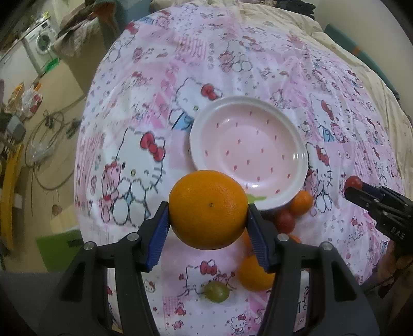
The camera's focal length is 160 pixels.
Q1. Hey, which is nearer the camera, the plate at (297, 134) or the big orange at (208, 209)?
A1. big orange

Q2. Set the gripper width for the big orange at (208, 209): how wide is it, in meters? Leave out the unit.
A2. 0.05

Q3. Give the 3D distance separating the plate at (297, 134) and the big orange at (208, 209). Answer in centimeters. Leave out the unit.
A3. 24

